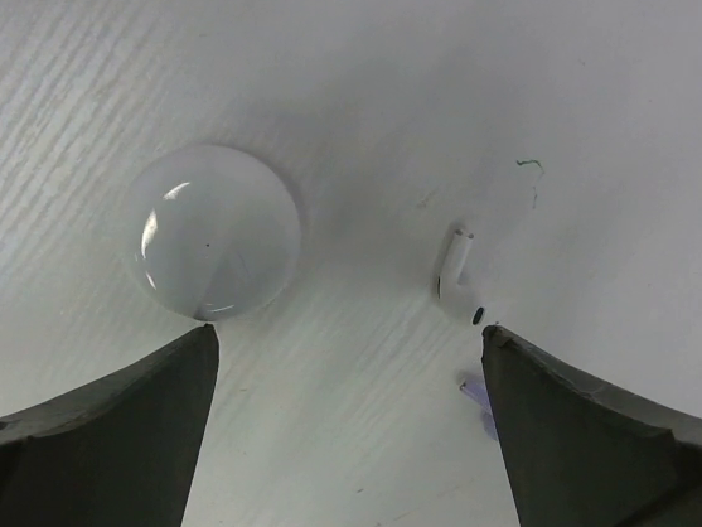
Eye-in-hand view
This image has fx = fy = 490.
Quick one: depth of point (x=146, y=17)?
Looks like 5.1 in.

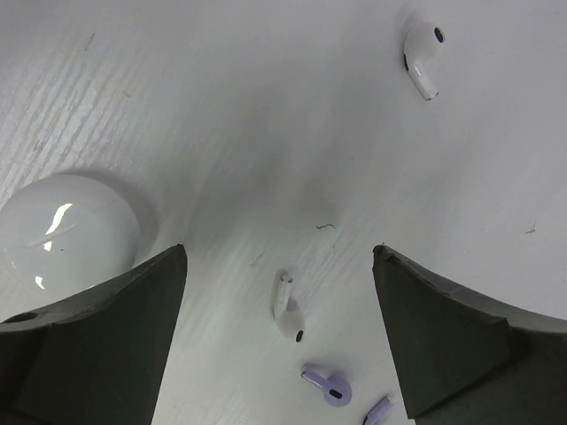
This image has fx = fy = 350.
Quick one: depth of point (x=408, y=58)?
Looks like 5.9 in.

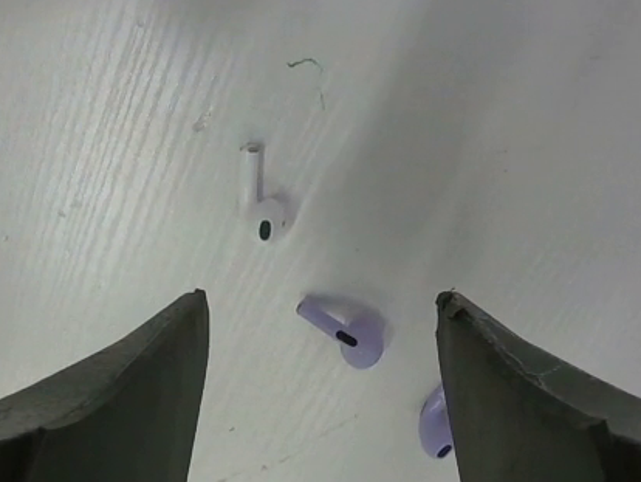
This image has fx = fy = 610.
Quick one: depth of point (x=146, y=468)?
Looks like 3.8 in.

